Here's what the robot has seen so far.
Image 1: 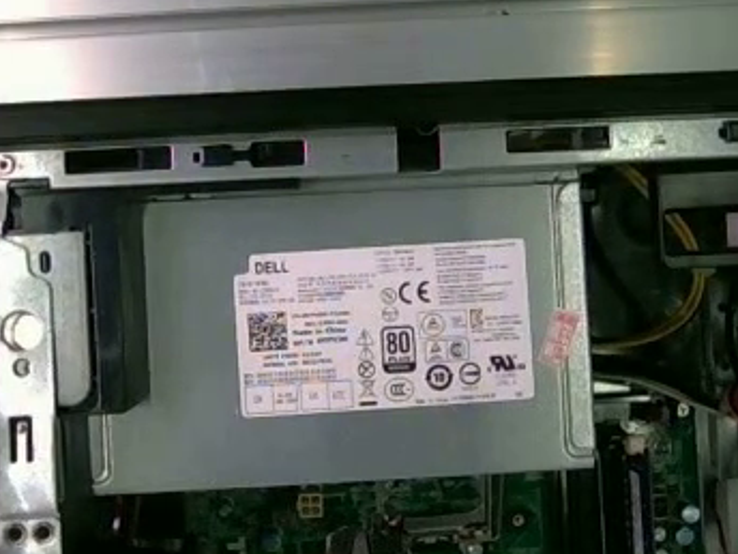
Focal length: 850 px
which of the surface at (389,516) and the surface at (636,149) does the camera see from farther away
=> the surface at (389,516)
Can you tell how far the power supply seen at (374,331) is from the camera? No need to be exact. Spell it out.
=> two hundred twenty-five millimetres
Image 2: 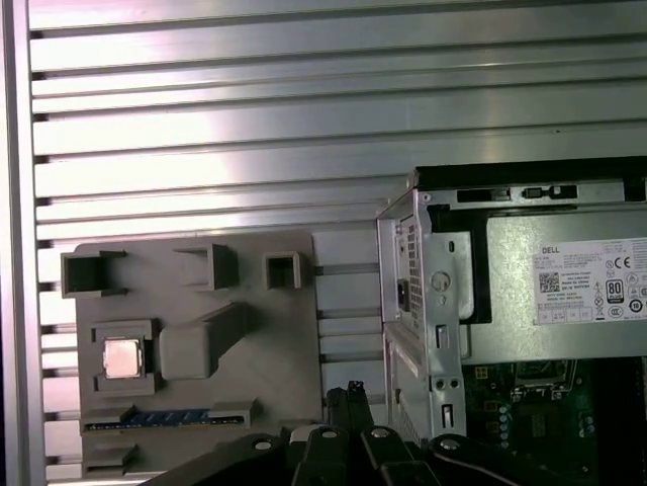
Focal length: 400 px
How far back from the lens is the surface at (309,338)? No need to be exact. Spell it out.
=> three hundred sixty-one millimetres
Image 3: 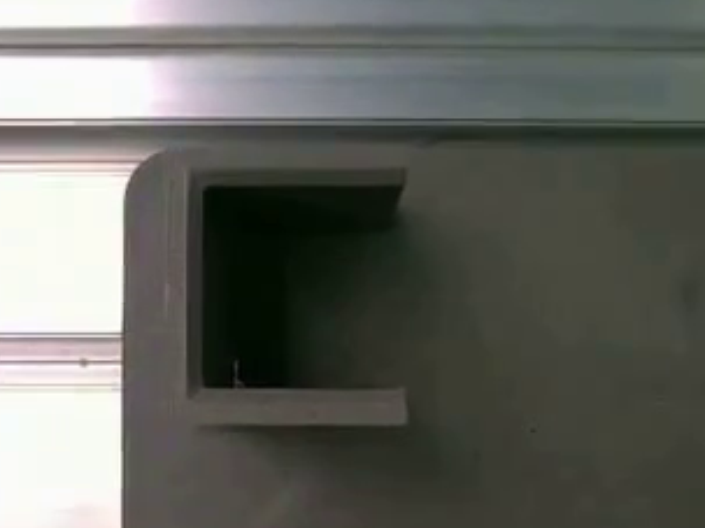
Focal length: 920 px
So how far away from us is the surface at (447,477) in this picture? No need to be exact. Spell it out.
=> one hundred sixty-two millimetres
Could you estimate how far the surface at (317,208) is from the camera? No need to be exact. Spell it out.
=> one hundred forty-eight millimetres
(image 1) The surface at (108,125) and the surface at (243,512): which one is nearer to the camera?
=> the surface at (108,125)
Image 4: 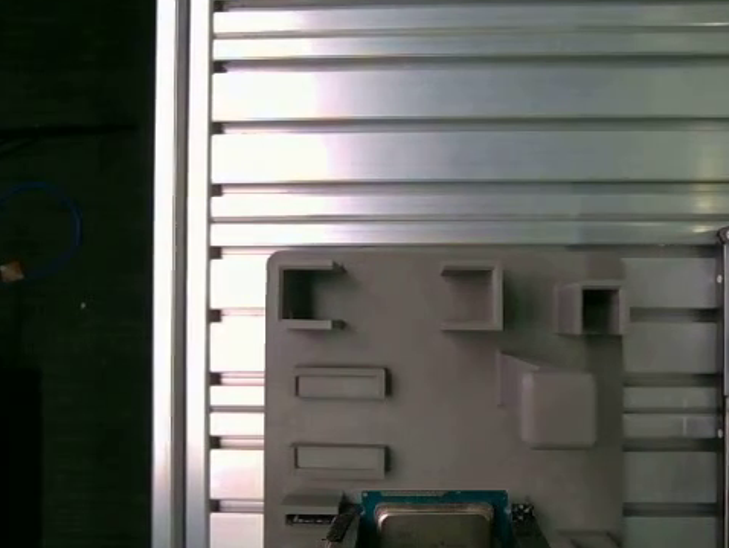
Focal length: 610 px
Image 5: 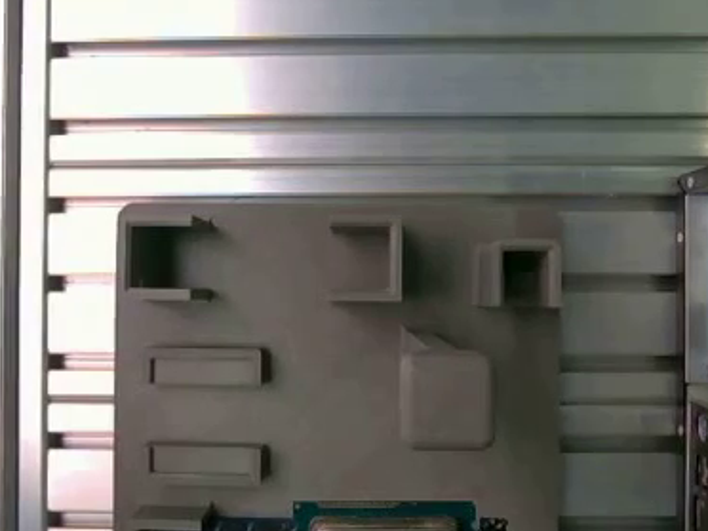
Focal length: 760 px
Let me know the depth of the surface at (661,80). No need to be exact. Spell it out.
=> three hundred seventy-six millimetres
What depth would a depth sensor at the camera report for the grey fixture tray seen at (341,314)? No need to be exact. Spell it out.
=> three hundred sixty-nine millimetres
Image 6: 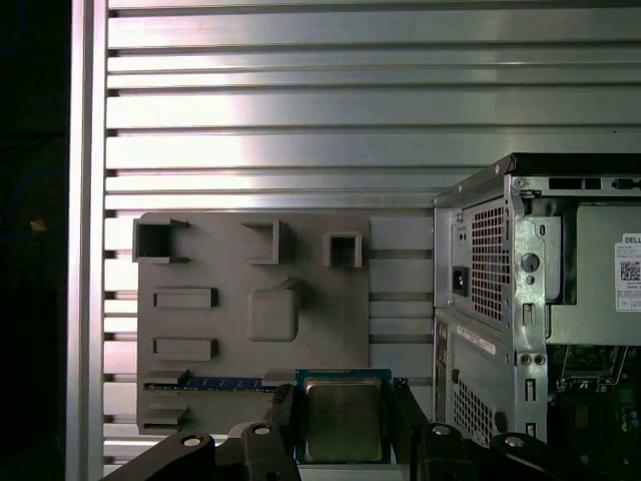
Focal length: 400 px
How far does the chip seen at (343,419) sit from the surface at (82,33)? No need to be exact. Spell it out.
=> four hundred forty-three millimetres
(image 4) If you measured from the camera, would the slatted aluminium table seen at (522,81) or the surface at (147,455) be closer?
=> the slatted aluminium table seen at (522,81)
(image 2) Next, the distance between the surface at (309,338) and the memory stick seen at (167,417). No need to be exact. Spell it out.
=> one hundred forty millimetres
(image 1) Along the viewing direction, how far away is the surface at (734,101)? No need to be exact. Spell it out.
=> two hundred twenty millimetres
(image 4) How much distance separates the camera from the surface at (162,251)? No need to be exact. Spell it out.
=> three hundred ninety-two millimetres
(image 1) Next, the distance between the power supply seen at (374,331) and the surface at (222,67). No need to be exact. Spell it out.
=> two hundred millimetres
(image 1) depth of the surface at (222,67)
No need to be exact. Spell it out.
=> three hundred seventy-eight millimetres
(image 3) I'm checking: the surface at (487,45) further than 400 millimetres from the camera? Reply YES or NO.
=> NO
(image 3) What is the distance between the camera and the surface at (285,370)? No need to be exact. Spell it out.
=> one hundred sixty-three millimetres
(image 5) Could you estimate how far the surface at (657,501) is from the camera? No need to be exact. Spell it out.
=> three hundred seventy-two millimetres
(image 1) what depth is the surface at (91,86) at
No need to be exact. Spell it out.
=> three hundred seventy-three millimetres
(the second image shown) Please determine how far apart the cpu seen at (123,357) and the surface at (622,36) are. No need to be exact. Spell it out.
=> five hundred forty-three millimetres
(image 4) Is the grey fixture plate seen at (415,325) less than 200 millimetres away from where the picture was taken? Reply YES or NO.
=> NO
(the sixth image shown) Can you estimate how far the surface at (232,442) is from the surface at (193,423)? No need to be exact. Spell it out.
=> three hundred one millimetres
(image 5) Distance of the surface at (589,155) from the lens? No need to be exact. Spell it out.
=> three hundred seventy-six millimetres
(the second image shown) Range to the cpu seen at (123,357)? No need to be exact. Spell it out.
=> three hundred forty-seven millimetres
